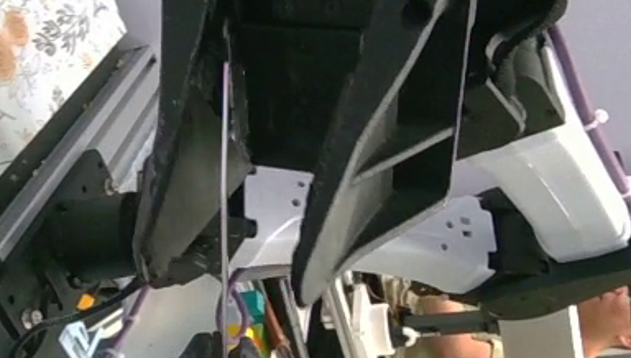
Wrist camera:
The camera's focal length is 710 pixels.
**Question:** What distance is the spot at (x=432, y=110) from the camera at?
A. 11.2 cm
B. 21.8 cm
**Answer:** B

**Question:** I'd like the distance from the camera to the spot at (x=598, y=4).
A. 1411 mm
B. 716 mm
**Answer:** B

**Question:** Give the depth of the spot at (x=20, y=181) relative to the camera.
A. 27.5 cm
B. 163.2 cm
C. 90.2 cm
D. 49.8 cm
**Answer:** D

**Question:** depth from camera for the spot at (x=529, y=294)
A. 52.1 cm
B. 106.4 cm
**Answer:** A

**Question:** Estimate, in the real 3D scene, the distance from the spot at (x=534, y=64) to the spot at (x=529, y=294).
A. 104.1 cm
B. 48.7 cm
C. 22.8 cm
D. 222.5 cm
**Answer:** C

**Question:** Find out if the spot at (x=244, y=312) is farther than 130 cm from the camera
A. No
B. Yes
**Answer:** A

